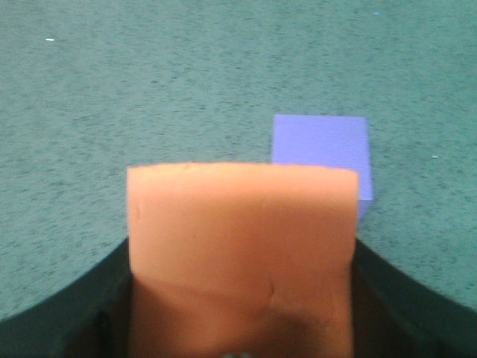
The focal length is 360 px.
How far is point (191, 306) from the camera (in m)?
0.084
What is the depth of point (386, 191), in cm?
28.1
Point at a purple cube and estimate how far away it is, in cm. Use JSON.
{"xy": [322, 154], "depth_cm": 23.2}
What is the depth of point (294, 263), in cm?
8.6
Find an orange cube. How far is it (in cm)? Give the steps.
Position in the image: (241, 238)
Edge pixels: (130, 260), (352, 260)
Size in pixels = 352 - 130 = 222 px
Actual size ≈ 5.4 cm
Depth = focal length × actual size / size in pixels = 360 × 5.4 / 222 = 8.8 cm
